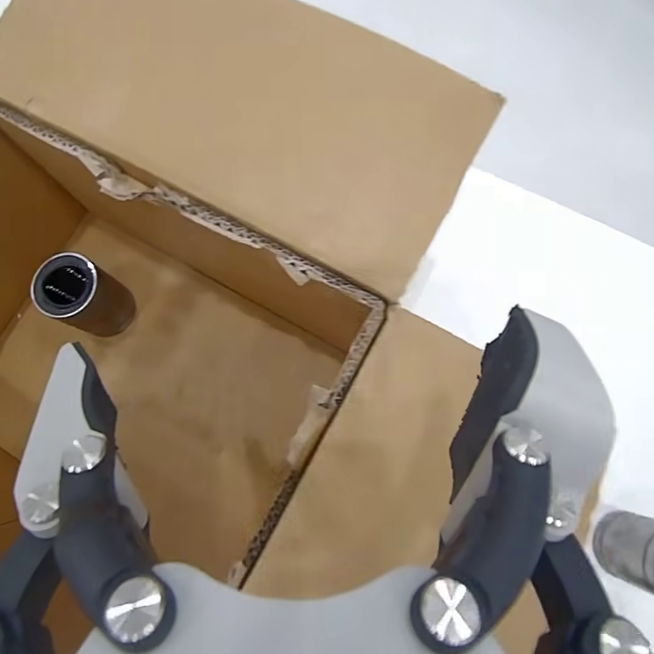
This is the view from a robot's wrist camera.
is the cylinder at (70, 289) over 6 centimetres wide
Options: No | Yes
No
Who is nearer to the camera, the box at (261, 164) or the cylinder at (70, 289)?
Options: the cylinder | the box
the box
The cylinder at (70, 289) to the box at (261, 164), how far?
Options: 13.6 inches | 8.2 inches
8.2 inches
